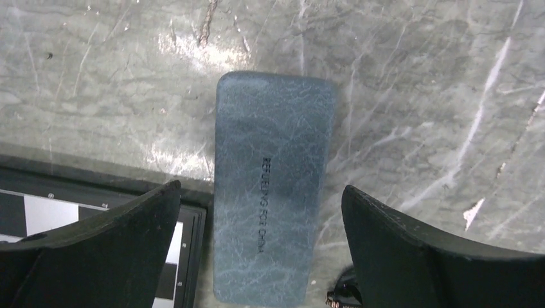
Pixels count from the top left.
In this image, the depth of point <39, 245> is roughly 6 cm.
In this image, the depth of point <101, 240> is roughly 8 cm.
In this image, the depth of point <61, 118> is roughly 19 cm.
